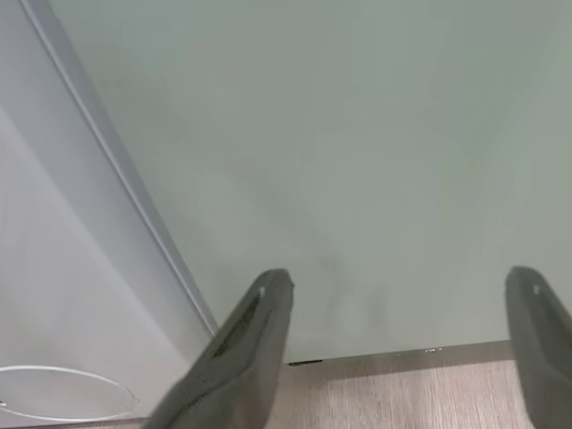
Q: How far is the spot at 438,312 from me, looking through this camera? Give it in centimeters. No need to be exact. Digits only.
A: 38
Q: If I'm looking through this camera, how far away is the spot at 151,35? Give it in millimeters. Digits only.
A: 230
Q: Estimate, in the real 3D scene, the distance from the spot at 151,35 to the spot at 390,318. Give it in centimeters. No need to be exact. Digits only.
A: 25
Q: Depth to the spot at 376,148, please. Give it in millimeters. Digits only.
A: 267
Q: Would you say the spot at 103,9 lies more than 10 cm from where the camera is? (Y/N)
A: Y
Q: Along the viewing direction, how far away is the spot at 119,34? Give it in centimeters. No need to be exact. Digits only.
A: 23
